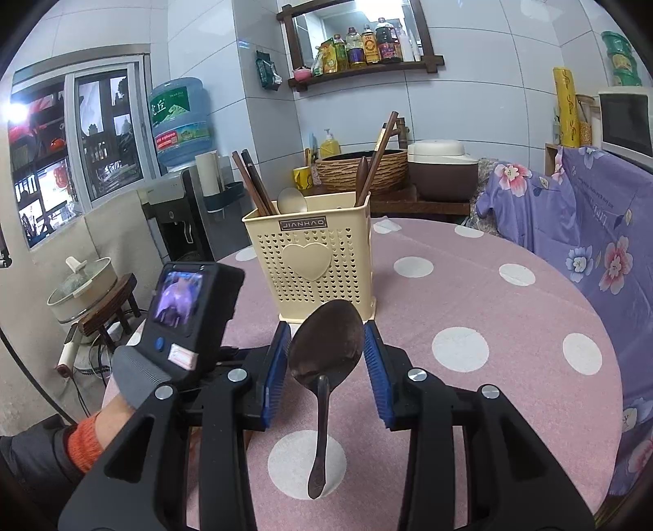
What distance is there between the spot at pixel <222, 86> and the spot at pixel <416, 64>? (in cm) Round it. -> 85 cm
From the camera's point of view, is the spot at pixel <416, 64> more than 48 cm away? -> Yes
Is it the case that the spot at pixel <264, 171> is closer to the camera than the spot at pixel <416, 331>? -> No
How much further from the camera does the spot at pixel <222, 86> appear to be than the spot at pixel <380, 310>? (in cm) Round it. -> 49 cm
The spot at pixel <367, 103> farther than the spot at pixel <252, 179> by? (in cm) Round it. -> 72 cm
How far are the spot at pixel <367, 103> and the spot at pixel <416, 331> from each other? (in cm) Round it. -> 113 cm
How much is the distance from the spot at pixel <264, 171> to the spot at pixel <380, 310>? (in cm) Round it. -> 88 cm
